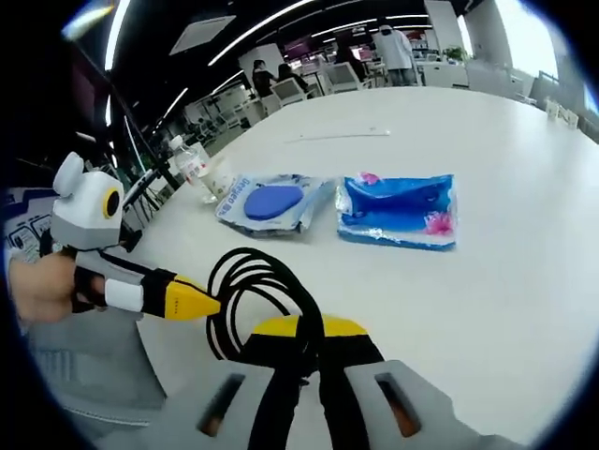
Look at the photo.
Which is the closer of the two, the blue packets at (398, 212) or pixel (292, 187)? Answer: blue packets at (398, 212)
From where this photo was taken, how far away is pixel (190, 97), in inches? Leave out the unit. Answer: 157.8
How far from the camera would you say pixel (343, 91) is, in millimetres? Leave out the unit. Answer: 2141
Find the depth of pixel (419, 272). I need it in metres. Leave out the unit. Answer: 0.157
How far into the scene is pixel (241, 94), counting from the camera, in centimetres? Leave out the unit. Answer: 446.4
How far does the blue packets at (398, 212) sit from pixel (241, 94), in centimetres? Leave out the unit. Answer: 603.9
